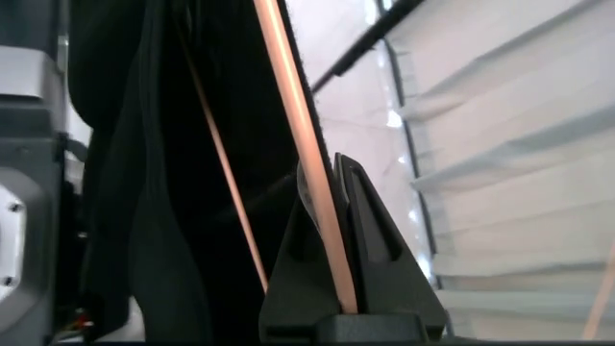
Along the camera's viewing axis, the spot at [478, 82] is 4.5 feet out.
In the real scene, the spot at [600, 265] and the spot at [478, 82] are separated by 2.7 feet, point to point.
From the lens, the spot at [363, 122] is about 5.1 feet away.
